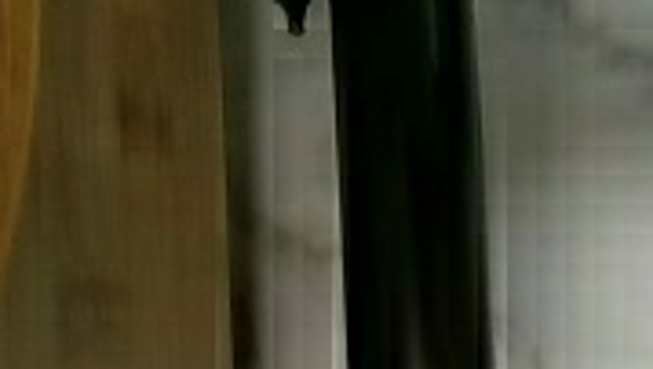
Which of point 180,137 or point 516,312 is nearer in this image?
point 180,137

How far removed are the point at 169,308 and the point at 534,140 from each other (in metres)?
0.09

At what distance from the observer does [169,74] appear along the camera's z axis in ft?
0.69

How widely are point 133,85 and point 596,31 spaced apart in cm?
10.7

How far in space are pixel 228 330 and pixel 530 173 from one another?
0.07 meters

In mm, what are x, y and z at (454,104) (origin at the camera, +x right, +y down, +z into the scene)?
(19, -12, 164)

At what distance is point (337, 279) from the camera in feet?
0.83

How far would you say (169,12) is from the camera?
0.21 meters

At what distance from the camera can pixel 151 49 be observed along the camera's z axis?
204mm

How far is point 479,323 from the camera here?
0.16m

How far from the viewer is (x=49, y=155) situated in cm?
16.6

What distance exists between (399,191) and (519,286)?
9.3cm

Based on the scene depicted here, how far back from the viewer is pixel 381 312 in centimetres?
15.8

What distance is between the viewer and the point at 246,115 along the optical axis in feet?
0.87

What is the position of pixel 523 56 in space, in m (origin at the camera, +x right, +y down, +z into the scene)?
(0.044, -0.028, 0.251)

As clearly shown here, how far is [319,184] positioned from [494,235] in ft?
0.14

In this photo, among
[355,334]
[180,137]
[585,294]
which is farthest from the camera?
[585,294]

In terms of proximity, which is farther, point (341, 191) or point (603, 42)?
point (603, 42)

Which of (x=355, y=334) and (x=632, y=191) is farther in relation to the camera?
(x=632, y=191)

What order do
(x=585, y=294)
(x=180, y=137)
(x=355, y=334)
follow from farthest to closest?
(x=585, y=294) > (x=180, y=137) > (x=355, y=334)

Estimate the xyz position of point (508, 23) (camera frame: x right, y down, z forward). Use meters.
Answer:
(0.041, -0.036, 0.253)

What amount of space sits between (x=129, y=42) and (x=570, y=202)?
0.10 meters

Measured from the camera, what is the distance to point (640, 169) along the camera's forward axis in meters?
0.24
